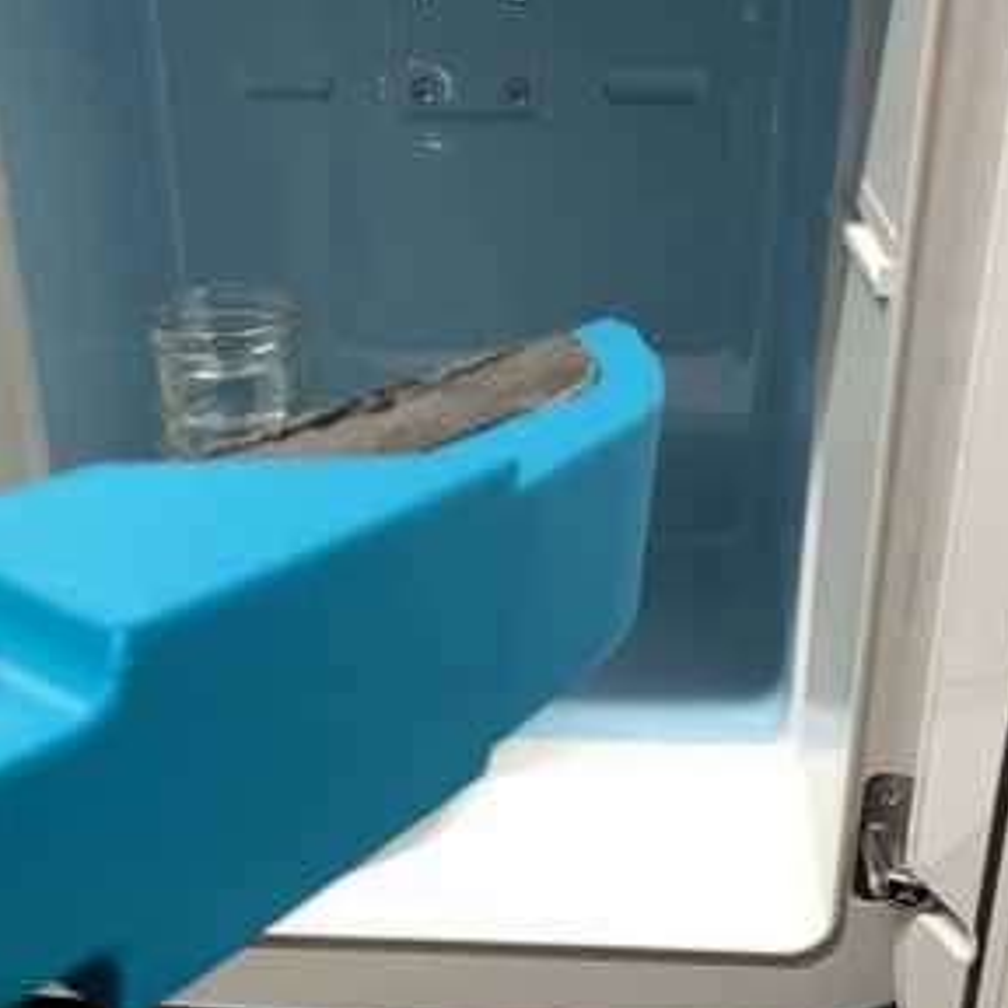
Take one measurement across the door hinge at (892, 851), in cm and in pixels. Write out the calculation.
True span: about 2.9 cm
Edge pixels: (892, 775), (892, 904)
Apparent span = 904 - 775 = 129 px
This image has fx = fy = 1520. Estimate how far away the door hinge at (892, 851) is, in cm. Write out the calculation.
Depth = focal length * true span / apparent span = 1520 * 2.9 / 129 = 34.2 cm
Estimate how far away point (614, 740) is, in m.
0.443
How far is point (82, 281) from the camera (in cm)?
42.8
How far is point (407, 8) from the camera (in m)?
0.465
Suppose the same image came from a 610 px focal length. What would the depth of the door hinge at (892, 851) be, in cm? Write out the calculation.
Depth = focal length * true span / apparent span = 610 * 2.9 / 129 = 13.7 cm
